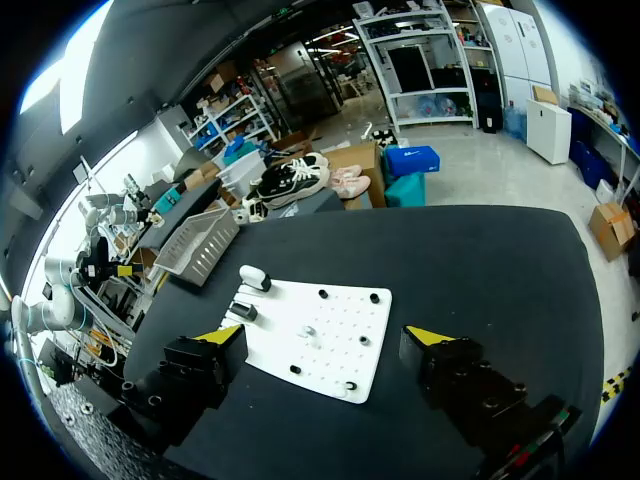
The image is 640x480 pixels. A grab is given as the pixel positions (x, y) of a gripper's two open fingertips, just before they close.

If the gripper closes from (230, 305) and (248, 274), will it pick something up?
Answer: No

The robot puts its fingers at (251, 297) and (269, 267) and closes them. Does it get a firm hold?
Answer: Yes

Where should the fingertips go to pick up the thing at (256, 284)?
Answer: [[250, 295], [267, 267]]

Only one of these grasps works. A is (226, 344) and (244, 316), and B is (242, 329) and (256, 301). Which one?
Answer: B

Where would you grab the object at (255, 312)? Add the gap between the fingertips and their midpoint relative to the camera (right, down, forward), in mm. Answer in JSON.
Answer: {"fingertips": [[241, 325], [251, 302]], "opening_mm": 48, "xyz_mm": [-139, 113, 347]}

